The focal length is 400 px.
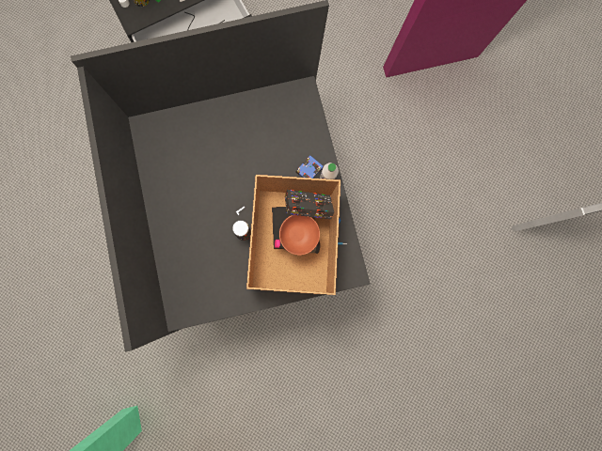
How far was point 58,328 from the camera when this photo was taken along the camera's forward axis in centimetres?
222.9

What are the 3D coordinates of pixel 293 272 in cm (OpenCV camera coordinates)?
(-2.8, 18.4, 157.4)

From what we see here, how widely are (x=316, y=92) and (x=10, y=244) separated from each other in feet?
6.62

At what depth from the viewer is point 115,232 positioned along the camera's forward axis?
1203 mm

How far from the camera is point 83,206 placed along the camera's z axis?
234.5cm

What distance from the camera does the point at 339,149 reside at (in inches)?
97.86

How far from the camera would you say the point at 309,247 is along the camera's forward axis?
146.0 centimetres

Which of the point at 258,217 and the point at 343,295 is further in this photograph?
the point at 343,295

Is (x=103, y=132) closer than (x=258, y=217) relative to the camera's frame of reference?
Yes

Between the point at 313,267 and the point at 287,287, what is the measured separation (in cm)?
13.2

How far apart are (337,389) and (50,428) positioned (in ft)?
5.33

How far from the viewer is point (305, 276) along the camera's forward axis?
1.57 m

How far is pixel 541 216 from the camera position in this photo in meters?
2.49

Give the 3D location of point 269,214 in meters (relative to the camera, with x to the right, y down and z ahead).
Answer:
(-0.128, -0.043, 1.604)

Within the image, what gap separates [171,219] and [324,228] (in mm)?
620

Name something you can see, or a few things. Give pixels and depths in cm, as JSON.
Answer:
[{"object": "box", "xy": [309, 168], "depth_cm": 161.9}, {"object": "jar", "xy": [242, 230], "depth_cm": 145.6}, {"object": "bowl", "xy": [299, 234], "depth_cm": 148.1}]

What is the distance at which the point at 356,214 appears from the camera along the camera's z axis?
242.9cm

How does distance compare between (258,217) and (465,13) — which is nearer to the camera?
(258,217)
